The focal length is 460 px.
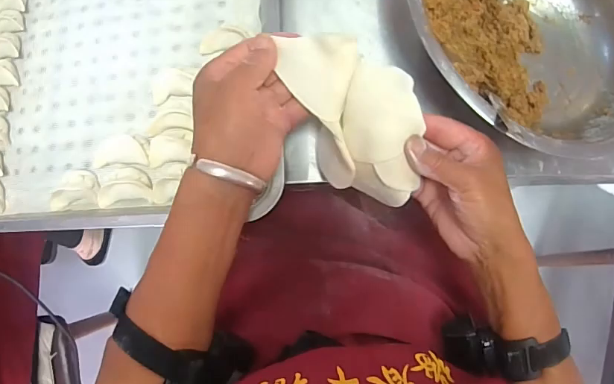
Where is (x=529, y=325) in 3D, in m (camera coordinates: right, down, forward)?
(0.176, 0.101, 0.319)

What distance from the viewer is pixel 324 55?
13.26 inches

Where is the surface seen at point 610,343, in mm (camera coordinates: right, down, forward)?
(515, 240, 616)

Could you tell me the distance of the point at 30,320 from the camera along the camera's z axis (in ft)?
1.787

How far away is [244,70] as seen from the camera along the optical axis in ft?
1.029

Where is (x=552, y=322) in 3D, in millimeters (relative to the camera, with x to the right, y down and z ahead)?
(197, 100, 318)

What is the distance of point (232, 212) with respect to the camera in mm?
312

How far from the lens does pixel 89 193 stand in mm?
413

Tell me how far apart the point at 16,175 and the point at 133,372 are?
29.4 cm

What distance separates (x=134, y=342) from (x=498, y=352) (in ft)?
0.921

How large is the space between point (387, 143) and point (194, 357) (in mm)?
210

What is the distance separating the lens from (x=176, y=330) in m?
0.292

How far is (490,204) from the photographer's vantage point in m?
0.323

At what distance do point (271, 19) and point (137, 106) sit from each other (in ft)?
0.535

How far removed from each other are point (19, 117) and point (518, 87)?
54.1 centimetres

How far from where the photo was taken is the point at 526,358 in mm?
311

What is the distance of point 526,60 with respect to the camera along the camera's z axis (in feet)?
1.482
